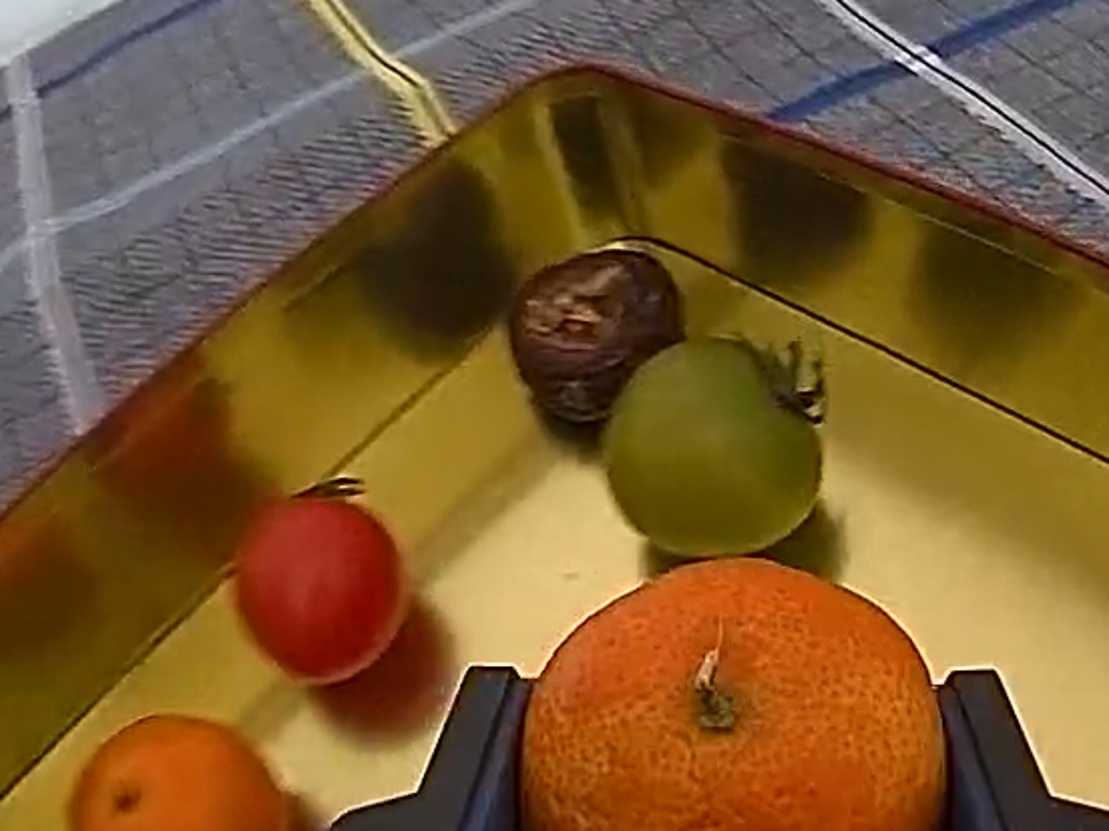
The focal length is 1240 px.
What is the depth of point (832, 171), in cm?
20.7
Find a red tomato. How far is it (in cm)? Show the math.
Pixel: (314, 579)
Edge pixels: (279, 504), (362, 669)
Apparent size = sqrt((362 - 279)**2 + (669 - 504)**2) = 185 px
Real size ~ 3.1 cm
Depth = focal length * real size / apparent size = 1240 * 3.1 / 185 = 20.8 cm
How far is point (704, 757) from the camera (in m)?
0.098
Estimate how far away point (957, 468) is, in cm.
21.9
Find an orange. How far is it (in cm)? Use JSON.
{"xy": [728, 741], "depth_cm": 9.8}
